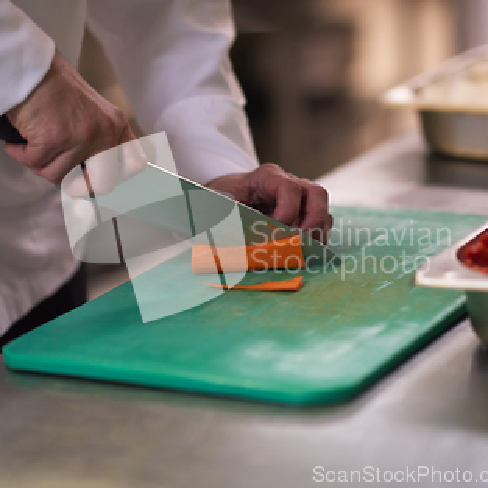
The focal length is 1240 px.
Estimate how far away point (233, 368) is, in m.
0.94
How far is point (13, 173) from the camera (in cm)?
125.9
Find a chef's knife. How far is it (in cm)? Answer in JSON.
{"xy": [189, 212], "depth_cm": 115.3}
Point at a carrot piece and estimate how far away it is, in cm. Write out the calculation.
Location: (248, 256)
Edge pixels: (192, 261), (301, 253)
Apparent size = √((301 - 192)² + (261 - 253)²) = 109 px
Physical size ≈ 10.1 cm
Depth = focal length × physical size / apparent size = 1240 × 10.1 / 109 = 114.9 cm
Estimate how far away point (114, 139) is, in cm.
106.2
